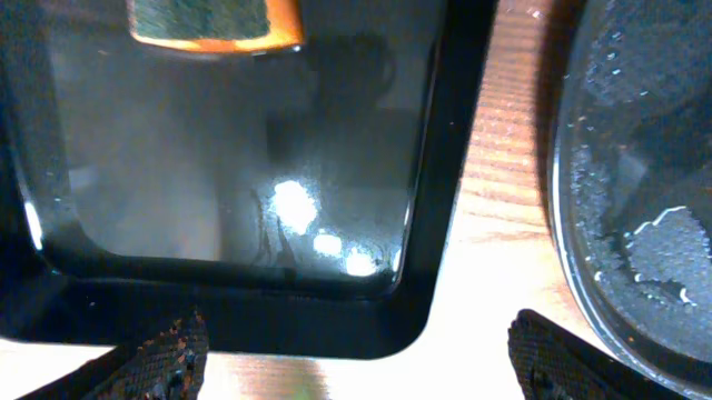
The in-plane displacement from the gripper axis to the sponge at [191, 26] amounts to 5.4 cm left and 7.2 cm up.
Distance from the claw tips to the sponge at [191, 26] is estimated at 10.7 cm.
